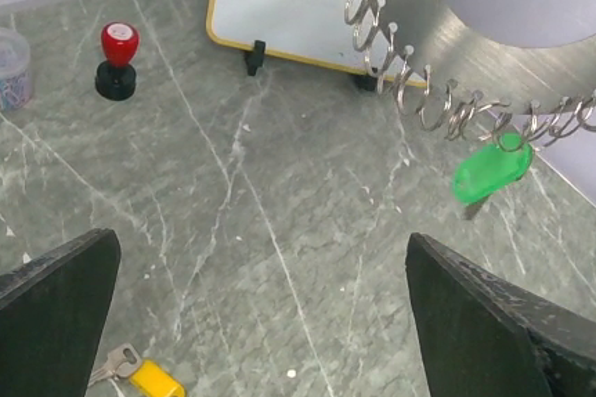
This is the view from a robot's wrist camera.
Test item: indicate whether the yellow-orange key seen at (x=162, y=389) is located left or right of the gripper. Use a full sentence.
In the photo, the yellow-orange key seen at (x=162, y=389) is found to the left of the gripper.
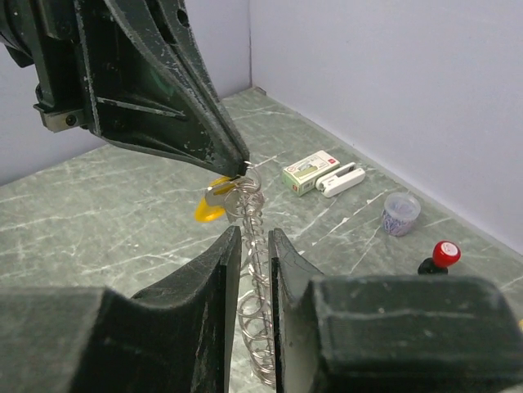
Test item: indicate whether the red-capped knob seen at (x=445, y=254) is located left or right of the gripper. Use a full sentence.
In the photo, the red-capped knob seen at (x=445, y=254) is found to the right of the gripper.
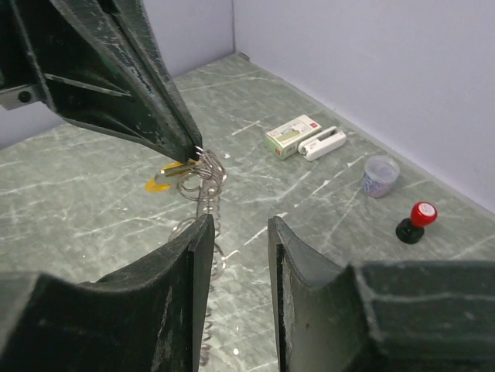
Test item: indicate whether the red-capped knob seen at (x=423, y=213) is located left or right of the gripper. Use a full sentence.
In the photo, the red-capped knob seen at (x=423, y=213) is found to the right of the gripper.
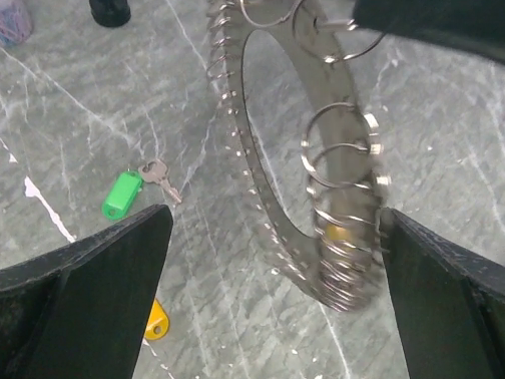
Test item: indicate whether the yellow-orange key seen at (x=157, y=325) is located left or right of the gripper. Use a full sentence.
In the photo, the yellow-orange key seen at (x=157, y=325) is found to the left of the gripper.
